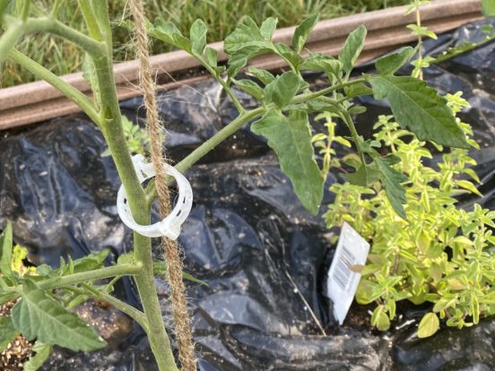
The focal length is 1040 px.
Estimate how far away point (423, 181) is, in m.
0.529
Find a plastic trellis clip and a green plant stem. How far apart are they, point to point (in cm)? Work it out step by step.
Plastic trellis clip: pixel (175, 214), depth ≈ 37.9 cm
Green plant stem: pixel (128, 174), depth ≈ 37.9 cm
Gap in the image plane ≈ 2.2 cm
Depth gap = 37.9 − 37.9 = 0.0 cm
Straight-line distance = √(gap in the image plane² + depth gap²) = √(2.2² + 0.0²) = 2.2 cm
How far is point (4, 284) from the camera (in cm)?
35.5
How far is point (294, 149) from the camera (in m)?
0.321
